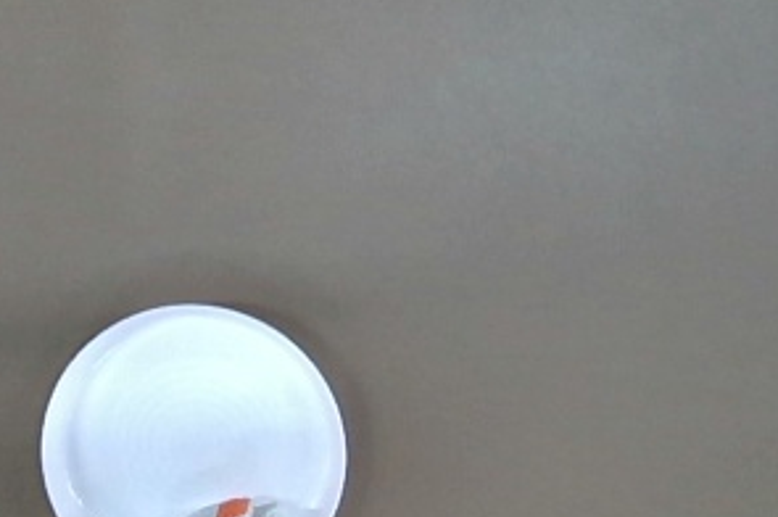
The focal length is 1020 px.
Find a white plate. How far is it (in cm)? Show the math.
Pixel: (188, 410)
Endpoints: (40, 455), (344, 455)
Size in the image = 344 − 40 = 304 px
True size ≈ 18.4 cm
Distance = focal length × true size ÷ size in the image = 1020 × 18.4 ÷ 304 = 61.7 cm
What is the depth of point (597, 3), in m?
0.60
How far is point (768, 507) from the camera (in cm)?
62.3
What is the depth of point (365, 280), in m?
0.62
